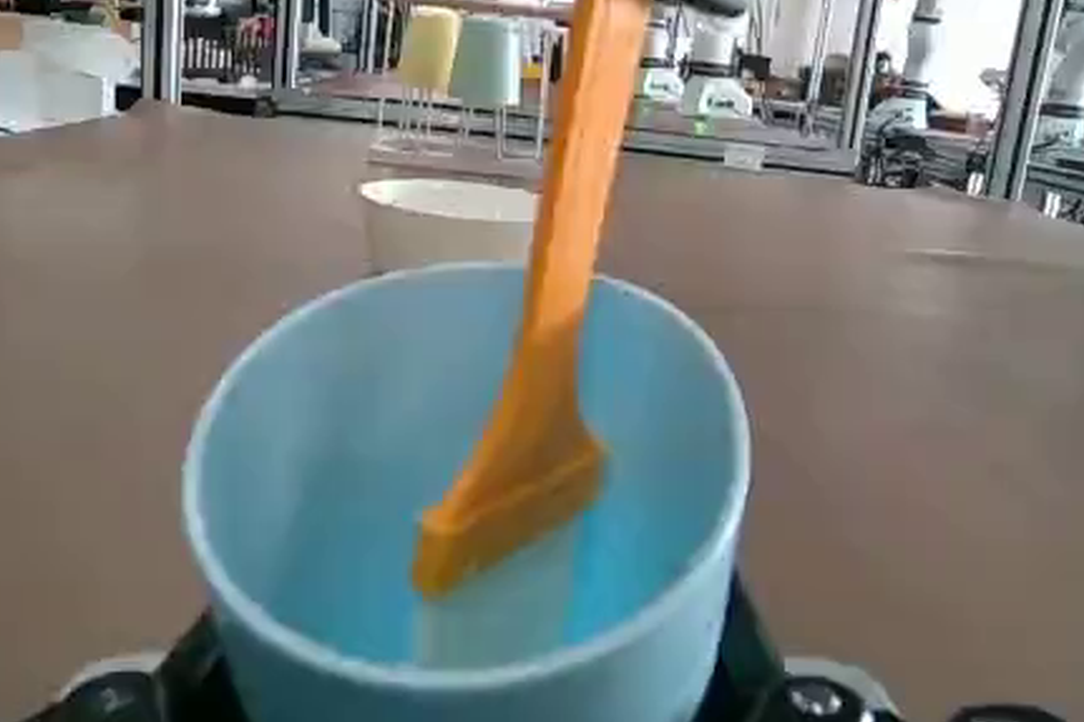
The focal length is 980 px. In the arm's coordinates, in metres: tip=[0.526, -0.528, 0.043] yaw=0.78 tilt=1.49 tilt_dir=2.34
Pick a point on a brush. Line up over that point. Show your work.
Brush: at (569, 182)
Spot straight below the gripper: (496, 589)
Offset right in the picture ≈ 0.004 m
Offset up in the picture ≈ -0.021 m (measured in the arm's xy plane; from this camera angle, the point appears above the landing spot)
Picture right, in the arm's axes = (cos(yaw), sin(yaw)) = (cos(0.78), sin(0.78)) = (0.711, 0.703)
Picture up, in the arm's axes = (-sin(yaw), cos(yaw)) = (-0.703, 0.711)
Move = offset right · picture right + offset up · picture up = 0.004 · (0.711, 0.703) + (-0.021) · (-0.703, 0.711) = (0.018, -0.012) m
Target = tip + move = (0.526, -0.528) + (0.018, -0.012) = (0.544, -0.540) m
Distance to move = √(0.018² + (-0.012)²) = 0.022 m
Lined up before the move (within 0.02 m)? 0.022 ≥ 0.02, so no
